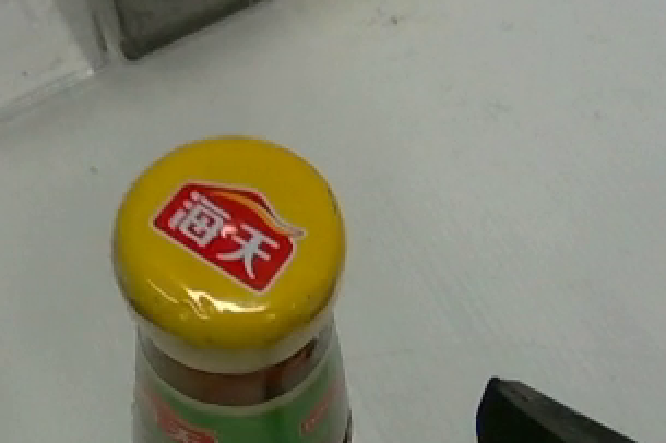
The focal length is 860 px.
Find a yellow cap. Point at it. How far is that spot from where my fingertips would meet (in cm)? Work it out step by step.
Where the fingertips would meet: at (215, 396), depth ≈ 14.9 cm
Yellow cap: at (230, 230), depth ≈ 11.8 cm
Ahead = object depth − fingertip depth = 11.8 − 14.9 = -3.1 cm
Right of the fingertips ≈ 0.2 cm
Down from the fingertips ≈ -2.7 cm
Distance = √(ahead² + right² + down²) = √((-3.1)² + 0.2² + (-2.7)²) = 4.1 cm
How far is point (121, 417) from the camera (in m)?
0.299
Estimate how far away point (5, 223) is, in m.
0.333
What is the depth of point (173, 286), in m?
0.115
